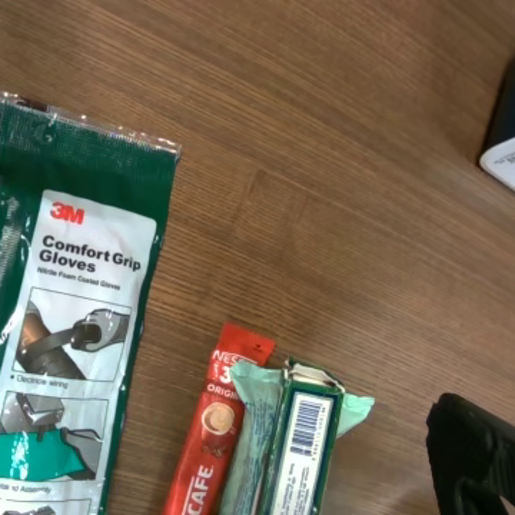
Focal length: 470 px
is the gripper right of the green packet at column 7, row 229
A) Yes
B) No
A)
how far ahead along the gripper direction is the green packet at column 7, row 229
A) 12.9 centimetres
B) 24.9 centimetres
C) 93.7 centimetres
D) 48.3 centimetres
A)
